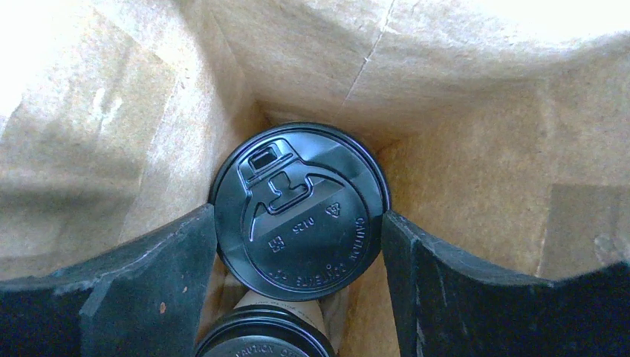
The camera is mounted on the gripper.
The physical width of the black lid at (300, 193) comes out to 7.4 centimeters.
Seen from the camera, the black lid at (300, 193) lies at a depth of 13.8 centimeters.
